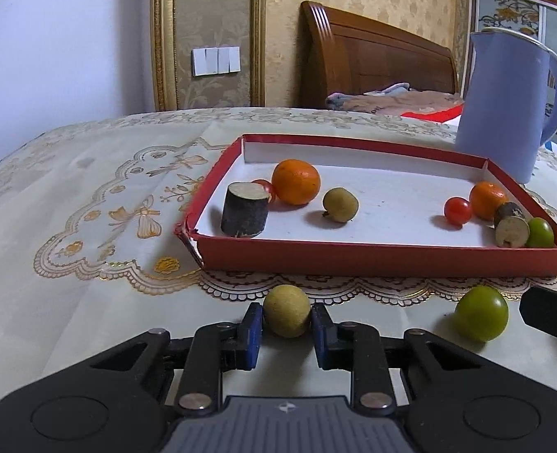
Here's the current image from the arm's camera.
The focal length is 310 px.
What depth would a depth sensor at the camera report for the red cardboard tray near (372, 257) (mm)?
From the viewpoint of this photo, the red cardboard tray near (372, 257) is 184 mm away.

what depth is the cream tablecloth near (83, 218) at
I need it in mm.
In camera coordinates, the cream tablecloth near (83, 218) has a depth of 261 mm.

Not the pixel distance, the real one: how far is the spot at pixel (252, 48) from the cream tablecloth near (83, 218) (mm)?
A straight line from the spot at pixel (252, 48) to the cream tablecloth near (83, 218) would be 929 mm long.

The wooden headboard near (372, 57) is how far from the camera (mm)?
The distance between the lens and the wooden headboard near (372, 57) is 1315 mm.

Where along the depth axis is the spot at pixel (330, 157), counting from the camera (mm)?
By my estimate, the spot at pixel (330, 157) is 347 mm from the camera.

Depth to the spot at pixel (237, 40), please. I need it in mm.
In this image, the depth of the spot at pixel (237, 40) is roughly 901 mm.

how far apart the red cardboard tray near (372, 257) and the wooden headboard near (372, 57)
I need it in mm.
The real-world distance between the red cardboard tray near (372, 257) and the wooden headboard near (372, 57) is approximately 1475 mm.

